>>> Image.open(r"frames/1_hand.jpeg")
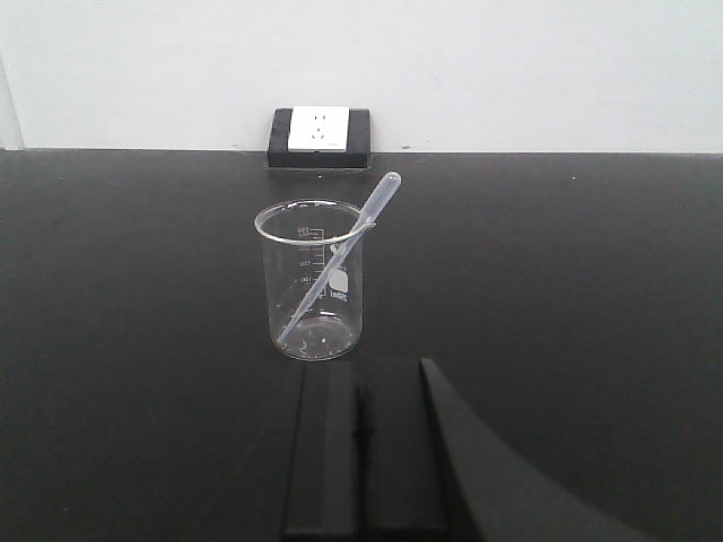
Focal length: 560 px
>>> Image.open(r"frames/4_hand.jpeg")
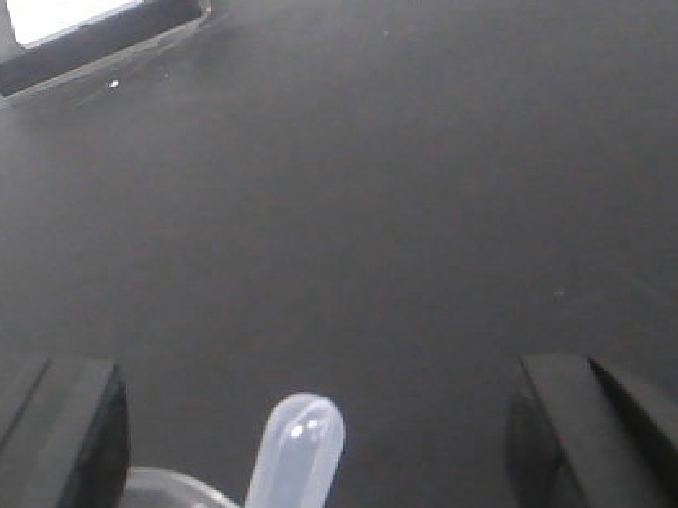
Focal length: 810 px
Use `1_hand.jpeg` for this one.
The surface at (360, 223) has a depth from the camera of 38.0 cm.
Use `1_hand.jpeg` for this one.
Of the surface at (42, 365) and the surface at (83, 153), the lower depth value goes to the surface at (42, 365).
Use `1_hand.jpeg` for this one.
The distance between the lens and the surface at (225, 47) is 83.0 cm.
